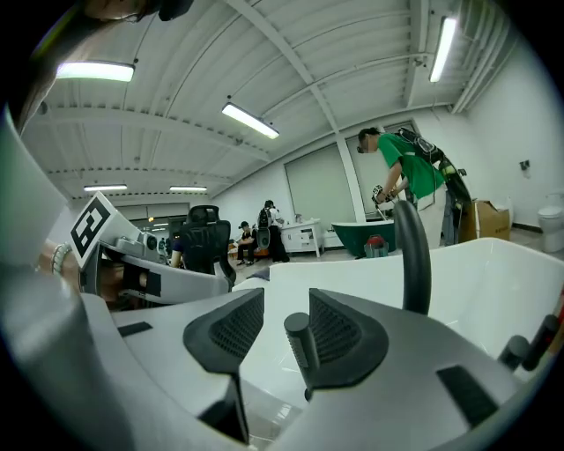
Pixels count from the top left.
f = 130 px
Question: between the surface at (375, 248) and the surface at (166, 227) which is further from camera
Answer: The surface at (166, 227)

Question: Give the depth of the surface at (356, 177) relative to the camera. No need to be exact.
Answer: 2.7 metres

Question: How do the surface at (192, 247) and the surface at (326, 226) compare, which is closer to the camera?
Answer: The surface at (192, 247)

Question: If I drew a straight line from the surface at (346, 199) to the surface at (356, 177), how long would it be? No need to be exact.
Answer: 0.6 metres

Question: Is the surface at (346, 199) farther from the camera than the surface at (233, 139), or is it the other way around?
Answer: The surface at (346, 199)

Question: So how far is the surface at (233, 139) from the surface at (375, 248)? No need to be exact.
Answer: 3.3 metres

